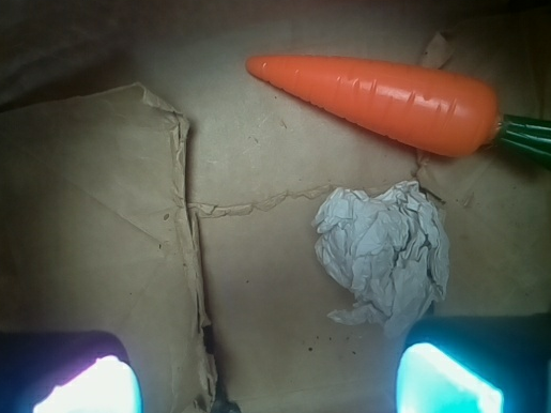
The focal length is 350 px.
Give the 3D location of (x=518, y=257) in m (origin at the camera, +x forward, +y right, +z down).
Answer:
(0.149, 0.104, 0.021)

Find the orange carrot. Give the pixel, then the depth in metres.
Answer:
[381,101], 0.135 metres

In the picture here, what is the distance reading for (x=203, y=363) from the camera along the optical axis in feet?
0.539

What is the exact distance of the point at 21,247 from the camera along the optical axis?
0.168 metres

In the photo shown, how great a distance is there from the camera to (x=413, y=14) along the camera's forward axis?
0.149m

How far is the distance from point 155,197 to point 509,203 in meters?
0.156

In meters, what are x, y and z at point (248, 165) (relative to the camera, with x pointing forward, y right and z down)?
(0.161, -0.012, -0.019)

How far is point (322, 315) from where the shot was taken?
16.2 cm

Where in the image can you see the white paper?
[385,250]

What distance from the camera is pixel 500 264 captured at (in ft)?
0.494

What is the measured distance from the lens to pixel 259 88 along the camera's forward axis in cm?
15.7

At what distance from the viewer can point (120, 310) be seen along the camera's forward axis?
0.547 feet

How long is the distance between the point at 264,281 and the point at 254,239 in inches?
0.80

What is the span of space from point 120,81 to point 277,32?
0.074m

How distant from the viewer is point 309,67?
0.472 ft

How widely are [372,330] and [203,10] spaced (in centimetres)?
15.7
